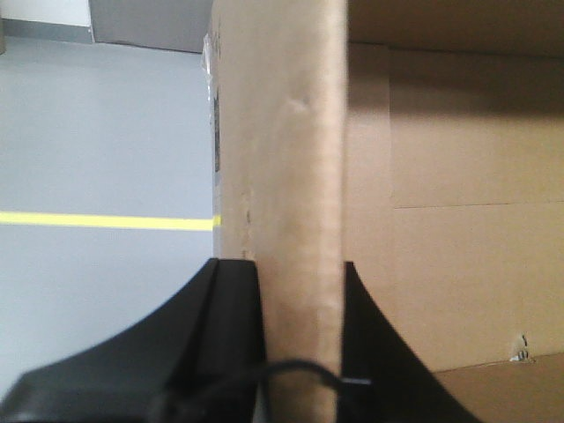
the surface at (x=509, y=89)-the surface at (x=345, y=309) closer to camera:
the surface at (x=345, y=309)
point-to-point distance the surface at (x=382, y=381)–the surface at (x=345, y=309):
18 mm
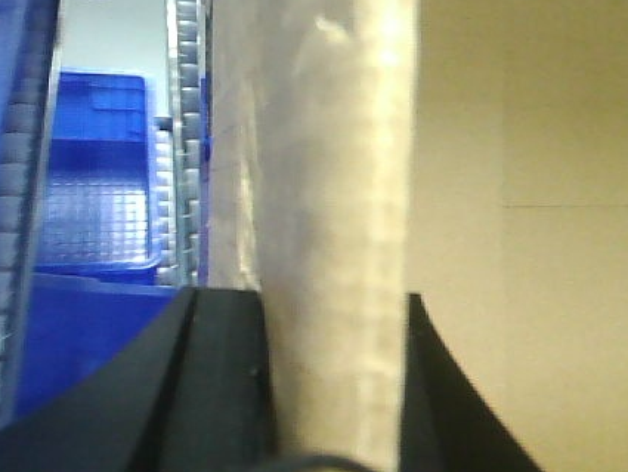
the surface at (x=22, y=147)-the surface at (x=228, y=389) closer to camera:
the surface at (x=228, y=389)
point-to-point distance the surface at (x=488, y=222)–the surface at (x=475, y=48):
81 mm
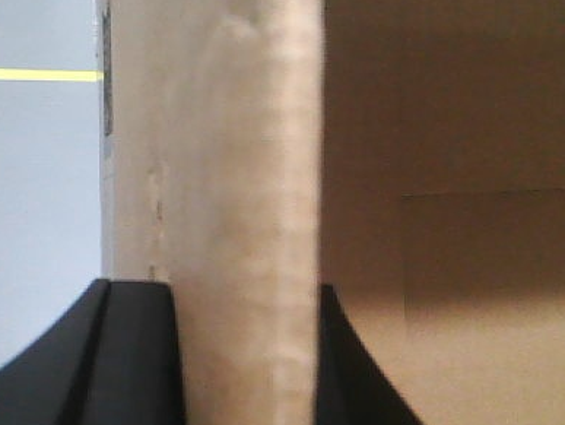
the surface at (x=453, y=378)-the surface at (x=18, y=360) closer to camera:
the surface at (x=18, y=360)
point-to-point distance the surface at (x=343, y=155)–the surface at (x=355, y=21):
65 mm
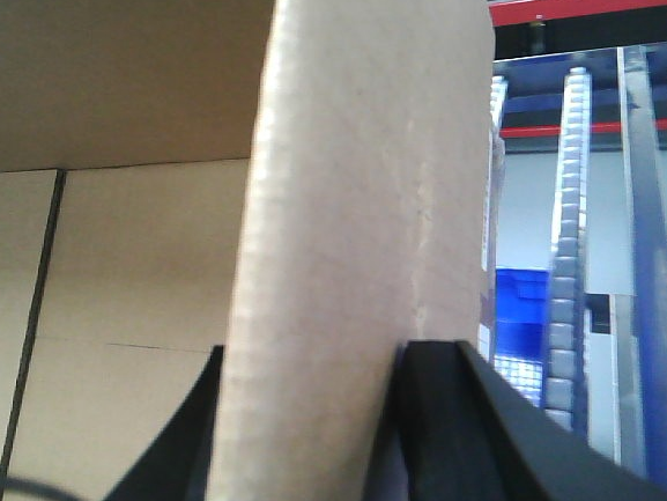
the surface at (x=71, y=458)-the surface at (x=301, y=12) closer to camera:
the surface at (x=301, y=12)
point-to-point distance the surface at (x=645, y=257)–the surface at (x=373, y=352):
590 mm
